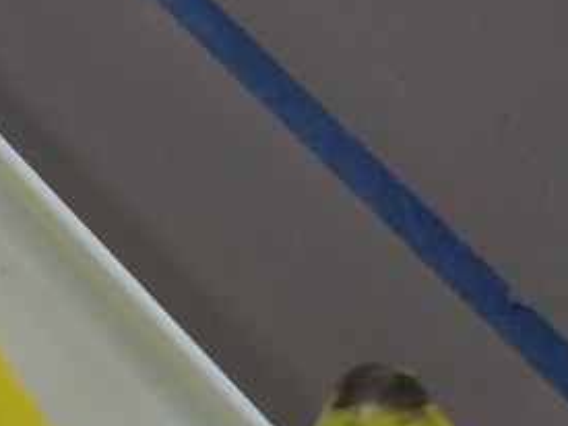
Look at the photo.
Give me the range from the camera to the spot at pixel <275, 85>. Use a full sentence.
From the look of it, the spot at pixel <275, 85> is 23.3 cm from the camera.
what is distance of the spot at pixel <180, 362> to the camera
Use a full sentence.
The spot at pixel <180, 362> has a depth from the camera of 21.2 cm.
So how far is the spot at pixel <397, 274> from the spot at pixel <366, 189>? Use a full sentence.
The distance separating the spot at pixel <397, 274> and the spot at pixel <366, 189> is roughly 2.1 cm.
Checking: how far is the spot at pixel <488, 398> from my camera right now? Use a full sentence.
Seen from the camera, the spot at pixel <488, 398> lies at a depth of 21.2 cm.
